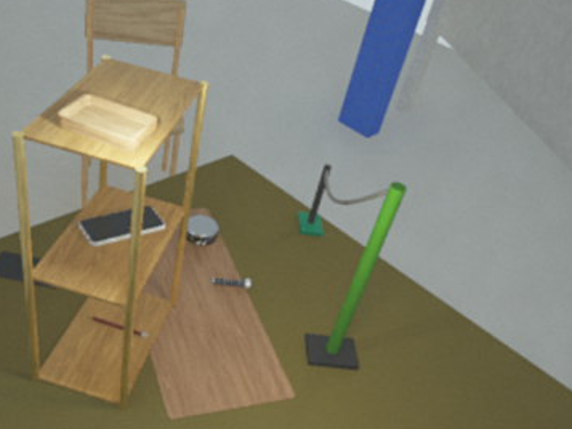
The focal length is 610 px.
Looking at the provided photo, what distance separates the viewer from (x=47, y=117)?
2.685 ft

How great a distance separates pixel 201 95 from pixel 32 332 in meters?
0.486

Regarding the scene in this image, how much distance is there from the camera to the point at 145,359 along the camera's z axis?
114.9 centimetres

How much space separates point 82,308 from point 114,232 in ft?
0.907

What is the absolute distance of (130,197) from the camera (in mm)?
1135

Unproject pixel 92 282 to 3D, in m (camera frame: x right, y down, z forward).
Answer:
(-0.307, 0.107, 0.935)

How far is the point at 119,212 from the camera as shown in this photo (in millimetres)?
1080

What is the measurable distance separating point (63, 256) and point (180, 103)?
1.033 ft

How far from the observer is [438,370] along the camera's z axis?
1315 mm

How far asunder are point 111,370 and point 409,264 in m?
2.010

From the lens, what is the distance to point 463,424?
3.974ft

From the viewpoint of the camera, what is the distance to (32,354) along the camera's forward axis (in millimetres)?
1013

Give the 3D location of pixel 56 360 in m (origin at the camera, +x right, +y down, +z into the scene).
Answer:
(-0.432, 0.276, 1.098)

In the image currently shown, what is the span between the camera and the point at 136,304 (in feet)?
4.132

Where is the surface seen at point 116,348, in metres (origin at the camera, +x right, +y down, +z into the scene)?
(-0.333, 0.262, 1.155)

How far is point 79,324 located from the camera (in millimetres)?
1182

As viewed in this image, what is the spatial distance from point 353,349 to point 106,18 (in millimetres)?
1945
